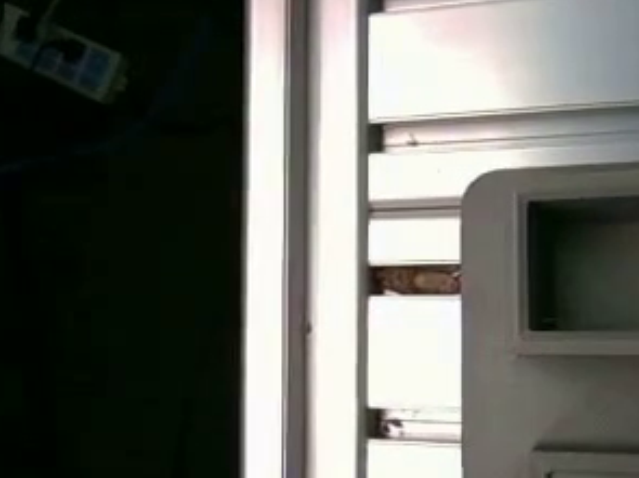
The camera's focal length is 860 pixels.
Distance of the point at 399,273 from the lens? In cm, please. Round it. 22 cm or so.
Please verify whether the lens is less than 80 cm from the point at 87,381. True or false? False.
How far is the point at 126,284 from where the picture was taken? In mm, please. That's 1127 mm.
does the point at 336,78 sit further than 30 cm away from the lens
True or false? False.
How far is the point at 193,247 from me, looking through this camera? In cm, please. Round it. I'd estimate 110 cm.
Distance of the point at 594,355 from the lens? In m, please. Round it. It's roughly 0.18 m from the lens.
